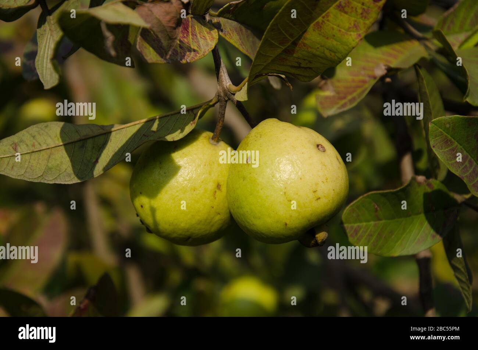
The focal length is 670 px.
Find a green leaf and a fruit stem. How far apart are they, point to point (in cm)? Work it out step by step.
Green leaf: at (430, 115), depth ≈ 39.0 cm
Fruit stem: at (226, 94), depth ≈ 35.9 cm
Gap in the image plane ≈ 11.8 cm
Depth gap = 39.0 − 35.9 = 3.1 cm
Total distance = √(gap in the image plane² + depth gap²) = √(11.8² + 3.1²) = 12.2 cm
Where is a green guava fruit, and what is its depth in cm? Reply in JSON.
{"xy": [285, 182], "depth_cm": 34.4}
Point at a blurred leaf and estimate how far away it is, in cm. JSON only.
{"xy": [400, 223], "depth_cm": 39.4}
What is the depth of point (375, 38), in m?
0.440
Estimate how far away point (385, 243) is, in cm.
39.1
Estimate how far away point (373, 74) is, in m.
0.421
